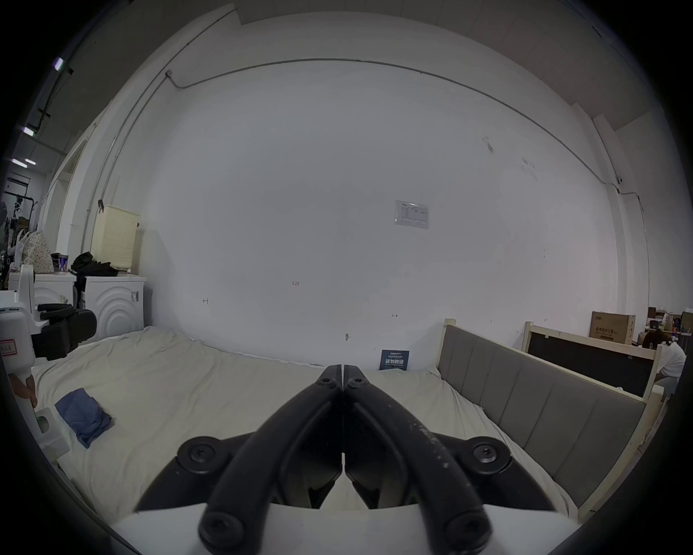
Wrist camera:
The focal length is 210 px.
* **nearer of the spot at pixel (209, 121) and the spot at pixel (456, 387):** The spot at pixel (456, 387).
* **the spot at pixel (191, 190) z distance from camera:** 1.20 m.
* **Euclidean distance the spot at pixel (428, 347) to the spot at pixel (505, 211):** 1.21 m.
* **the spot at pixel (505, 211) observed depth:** 1.25 m.
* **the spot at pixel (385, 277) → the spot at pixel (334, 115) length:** 1.27 m.
